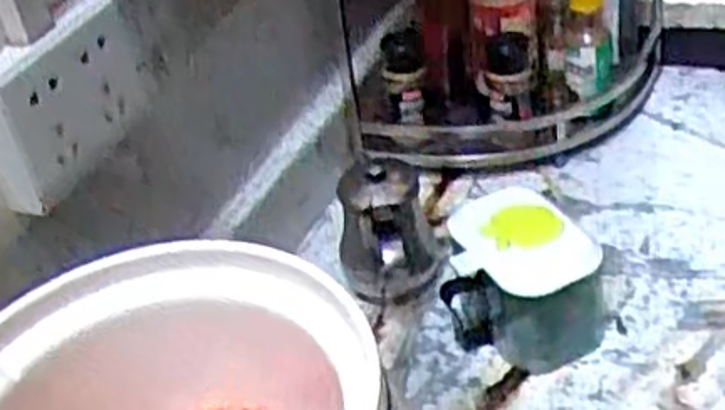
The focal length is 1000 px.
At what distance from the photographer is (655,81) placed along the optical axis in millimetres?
993

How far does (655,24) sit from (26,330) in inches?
28.08

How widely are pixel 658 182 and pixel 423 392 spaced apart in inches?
12.37

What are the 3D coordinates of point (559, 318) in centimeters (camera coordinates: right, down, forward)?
(14.6, 8.4, 73.8)

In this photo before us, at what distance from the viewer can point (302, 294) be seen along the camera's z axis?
50.5 centimetres

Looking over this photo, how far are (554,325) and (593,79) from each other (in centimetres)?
28.7

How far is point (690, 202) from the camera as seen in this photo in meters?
0.843

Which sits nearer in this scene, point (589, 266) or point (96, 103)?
point (96, 103)

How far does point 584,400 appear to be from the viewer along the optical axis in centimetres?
68.5

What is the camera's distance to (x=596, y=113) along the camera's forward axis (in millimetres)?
934

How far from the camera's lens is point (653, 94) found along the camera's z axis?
3.210 feet

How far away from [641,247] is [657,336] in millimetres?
106

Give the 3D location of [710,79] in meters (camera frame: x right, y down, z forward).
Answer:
(0.351, -0.126, 0.992)

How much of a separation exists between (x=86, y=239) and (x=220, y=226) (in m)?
0.156

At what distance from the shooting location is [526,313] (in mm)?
730

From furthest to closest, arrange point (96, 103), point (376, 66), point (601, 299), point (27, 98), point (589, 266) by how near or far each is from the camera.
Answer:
point (376, 66) → point (601, 299) → point (589, 266) → point (96, 103) → point (27, 98)

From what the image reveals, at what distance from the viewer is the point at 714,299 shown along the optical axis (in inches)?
29.29

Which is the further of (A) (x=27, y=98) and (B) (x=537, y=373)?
(B) (x=537, y=373)

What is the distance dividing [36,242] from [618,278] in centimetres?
43.1

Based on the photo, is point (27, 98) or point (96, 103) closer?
point (27, 98)

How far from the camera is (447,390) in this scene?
28.12 inches

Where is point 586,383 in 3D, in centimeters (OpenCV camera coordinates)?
(15.7, 12.5, 69.8)

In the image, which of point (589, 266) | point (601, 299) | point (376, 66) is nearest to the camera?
point (589, 266)
